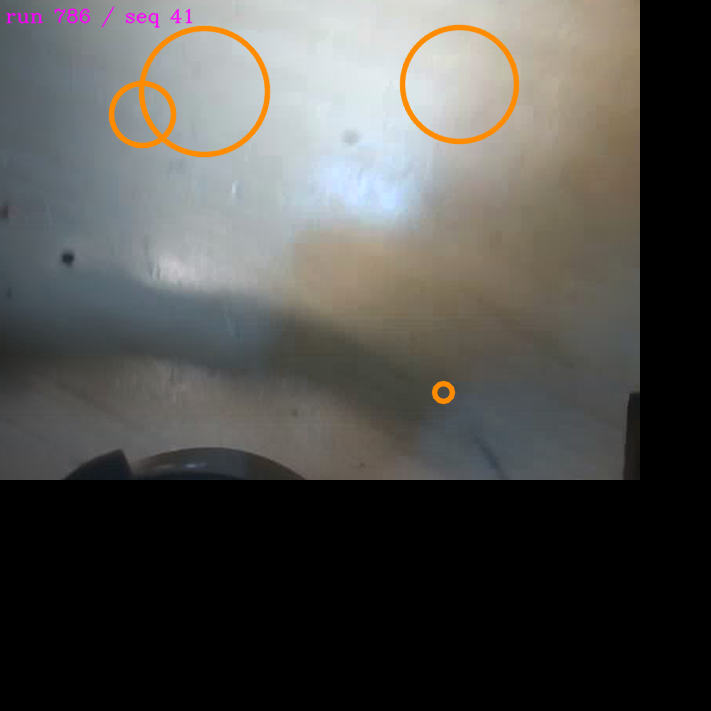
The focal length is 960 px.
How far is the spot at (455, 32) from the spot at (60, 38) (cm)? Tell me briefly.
About 10.2 centimeters.
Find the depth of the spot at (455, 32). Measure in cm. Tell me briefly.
Somewhere near 23.6 centimeters.
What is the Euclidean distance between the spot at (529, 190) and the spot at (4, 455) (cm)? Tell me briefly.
Somewhere around 16.3 centimeters.
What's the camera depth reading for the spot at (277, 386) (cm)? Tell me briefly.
Maybe 25.5 centimeters.
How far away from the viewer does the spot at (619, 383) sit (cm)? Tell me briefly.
Estimated at 24.1 centimeters.
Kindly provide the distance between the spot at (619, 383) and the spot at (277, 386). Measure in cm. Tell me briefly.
About 8.6 centimeters apart.
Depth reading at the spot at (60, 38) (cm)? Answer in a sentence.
It's about 25.2 centimeters away.
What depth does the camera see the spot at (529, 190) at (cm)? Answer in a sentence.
It's 23.8 centimeters away.
